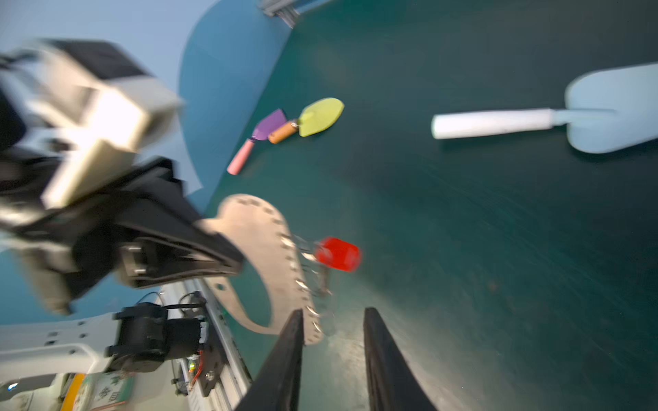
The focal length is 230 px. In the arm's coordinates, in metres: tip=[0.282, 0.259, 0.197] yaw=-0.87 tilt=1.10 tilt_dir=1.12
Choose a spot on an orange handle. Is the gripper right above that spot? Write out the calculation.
Orange handle: at (286, 130)
Going straight down, the gripper lands at: (445, 317)
Gap right in the image ≈ -0.238 m
Gap up in the image ≈ 0.329 m
Image right, in the arm's axes = (cos(yaw), sin(yaw)) = (cos(-0.87), sin(-0.87)) = (0.645, -0.764)
Image up, in the arm's axes = (-sin(yaw), cos(yaw)) = (0.764, 0.645)
Move = gap right × image right + gap up × image up = -0.238 × (0.645, -0.764) + 0.329 × (0.764, 0.645) = (0.098, 0.394) m
New position = tip + move = (0.282, 0.259) + (0.098, 0.394) = (0.380, 0.653) m
Distance to move = √(0.098² + 0.394²) = 0.406 m
Lined up (within 0.02 m)? 0.406 ≥ 0.02, so no
